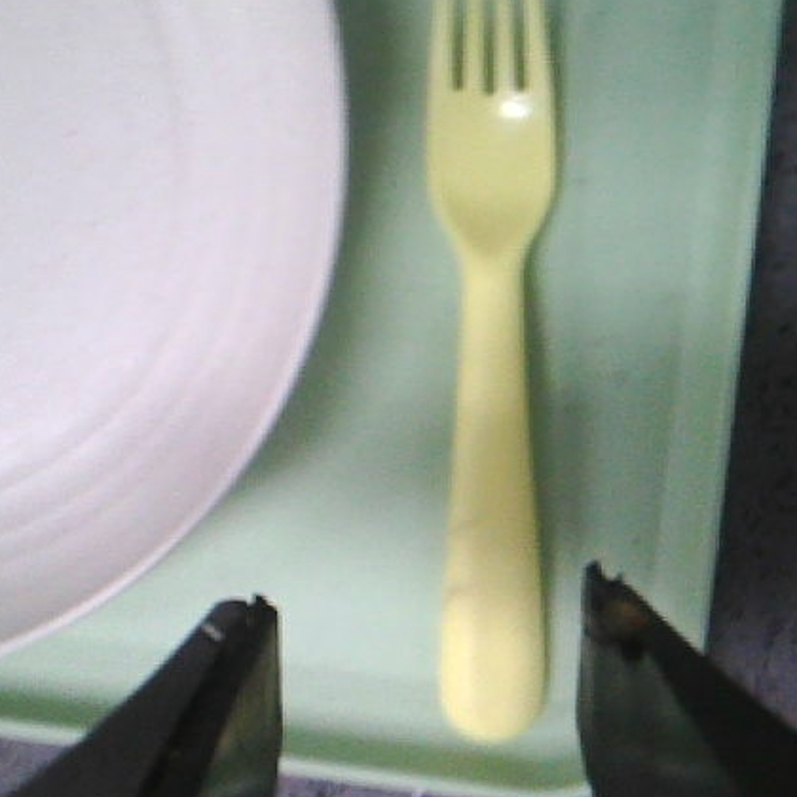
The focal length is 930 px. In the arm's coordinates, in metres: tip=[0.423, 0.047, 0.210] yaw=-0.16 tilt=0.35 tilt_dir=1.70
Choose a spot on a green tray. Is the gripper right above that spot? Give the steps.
Green tray: pixel (329, 528)
Spot straight below the gripper: (466, 542)
Gap right in the image ~ -0.032 m
Gap up in the image ~ 0.002 m
Image right, in the arm's axes = (cos(yaw), sin(yaw)) = (cos(-0.16), sin(-0.16)) = (0.987, -0.159)
Image up, in the arm's axes = (-sin(yaw), cos(yaw)) = (0.159, 0.987)
Move = gap right * image right + gap up * image up = -0.032 * (0.987, -0.159) + 0.002 * (0.159, 0.987) = (-0.031, 0.007) m
Goal = tip + move = (0.423, 0.047) + (-0.031, 0.007) = (0.392, 0.054) m
Distance to move = sqrt((-0.031)**2 + 0.007**2) = 0.032 m
Lined up (within 0.02 m)? 0.032 >= 0.02, so no
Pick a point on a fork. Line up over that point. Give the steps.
Fork: pixel (490, 59)
Spot straight below the gripper: (466, 542)
Gap right in the image ~ 0.007 m
Gap up in the image ~ 0.101 m
Image right, in the arm's axes = (cos(yaw), sin(yaw)) = (cos(-0.16), sin(-0.16)) = (0.987, -0.159)
Image up, in the arm's axes = (-sin(yaw), cos(yaw)) = (0.159, 0.987)
Move = gap right * image right + gap up * image up = 0.007 * (0.987, -0.159) + 0.101 * (0.159, 0.987) = (0.023, 0.099) m
Goal = tip + move = (0.423, 0.047) + (0.023, 0.099) = (0.446, 0.146) m
Distance to move = sqrt(0.023**2 + 0.099**2) = 0.102 m
Lined up before the move (within 0.02 m)? 0.102 >= 0.02, so no
